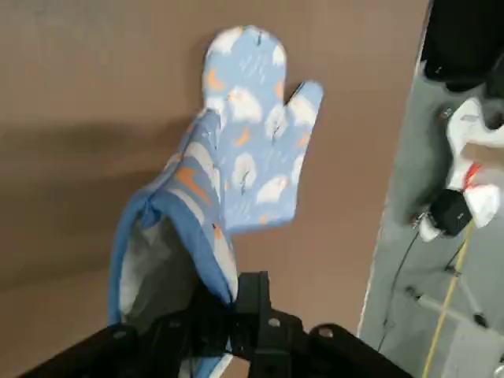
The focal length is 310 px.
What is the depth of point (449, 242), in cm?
225.0
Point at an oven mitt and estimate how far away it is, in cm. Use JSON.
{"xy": [263, 133], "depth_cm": 40.0}
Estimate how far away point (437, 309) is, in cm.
214.7
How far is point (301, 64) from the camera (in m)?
0.411
